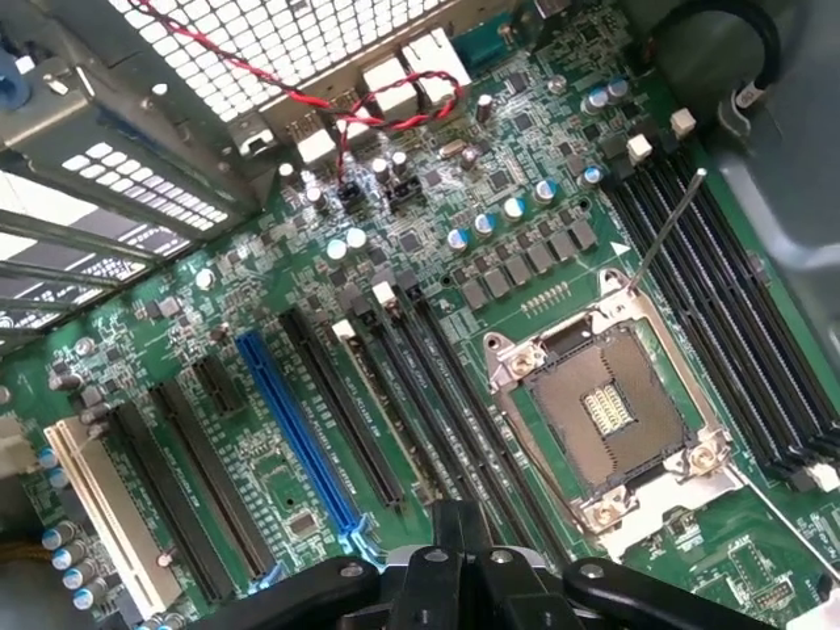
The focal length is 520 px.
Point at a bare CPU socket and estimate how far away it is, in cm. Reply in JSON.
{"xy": [614, 407], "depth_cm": 21.6}
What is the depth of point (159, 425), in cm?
21.7
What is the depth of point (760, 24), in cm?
16.5
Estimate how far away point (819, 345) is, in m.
0.215
